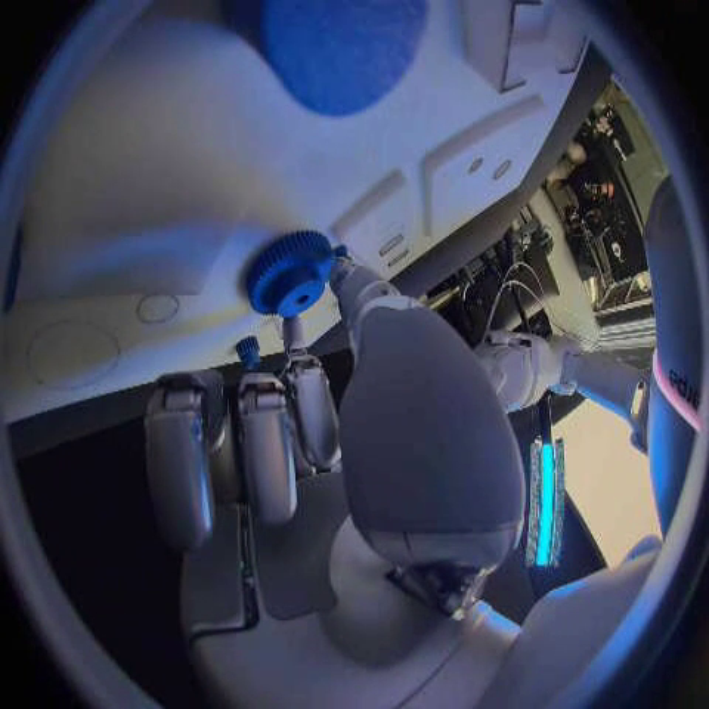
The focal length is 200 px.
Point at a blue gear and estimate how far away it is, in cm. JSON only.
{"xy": [291, 273], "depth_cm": 11.1}
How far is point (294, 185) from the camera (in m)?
0.073
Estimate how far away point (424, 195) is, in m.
0.125
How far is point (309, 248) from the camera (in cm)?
10.6
